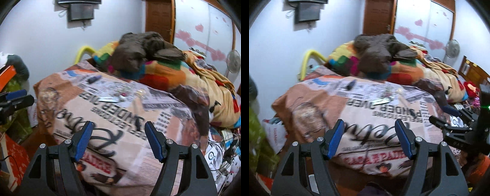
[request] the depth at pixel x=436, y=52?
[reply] 164.1 centimetres.
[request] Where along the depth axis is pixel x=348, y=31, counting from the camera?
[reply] 176.7 centimetres.
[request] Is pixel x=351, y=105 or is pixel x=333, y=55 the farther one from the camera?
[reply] Pixel x=333, y=55.
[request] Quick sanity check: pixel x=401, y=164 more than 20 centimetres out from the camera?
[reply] Yes.
